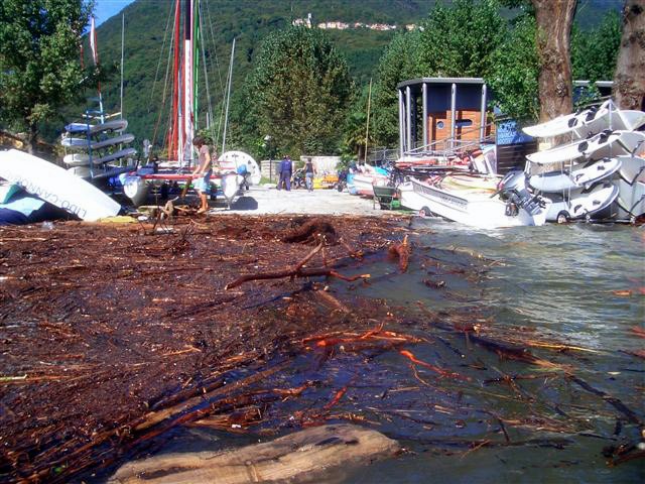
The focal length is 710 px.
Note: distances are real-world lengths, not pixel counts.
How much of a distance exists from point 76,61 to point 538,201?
1127cm

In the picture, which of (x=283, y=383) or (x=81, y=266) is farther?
(x=81, y=266)

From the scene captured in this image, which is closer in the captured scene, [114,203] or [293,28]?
[114,203]

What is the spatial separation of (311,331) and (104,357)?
171cm

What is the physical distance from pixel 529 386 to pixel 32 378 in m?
3.45

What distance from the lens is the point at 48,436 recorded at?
4.09 meters

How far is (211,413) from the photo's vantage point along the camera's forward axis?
441 centimetres

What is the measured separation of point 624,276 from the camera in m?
8.62

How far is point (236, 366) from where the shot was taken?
17.0 ft

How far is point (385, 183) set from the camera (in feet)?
62.0

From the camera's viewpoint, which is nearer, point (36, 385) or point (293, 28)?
point (36, 385)

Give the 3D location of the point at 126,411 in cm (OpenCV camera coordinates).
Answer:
(-121, 105, 437)

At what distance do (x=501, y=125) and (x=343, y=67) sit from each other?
1038 inches

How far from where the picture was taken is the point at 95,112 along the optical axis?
17047mm

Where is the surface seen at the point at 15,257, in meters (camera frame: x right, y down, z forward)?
(-3.78, 0.19, 8.69)

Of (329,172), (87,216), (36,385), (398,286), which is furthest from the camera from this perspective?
(329,172)

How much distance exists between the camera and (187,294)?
7039 millimetres

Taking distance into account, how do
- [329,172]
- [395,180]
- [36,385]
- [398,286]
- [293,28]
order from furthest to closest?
[293,28], [329,172], [395,180], [398,286], [36,385]

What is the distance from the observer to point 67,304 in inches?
262

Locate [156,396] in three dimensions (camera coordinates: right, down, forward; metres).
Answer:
(-1.08, 1.01, 4.60)

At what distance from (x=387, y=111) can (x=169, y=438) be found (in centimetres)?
3921

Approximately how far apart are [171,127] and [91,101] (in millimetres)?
5706

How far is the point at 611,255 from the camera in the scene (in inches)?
396
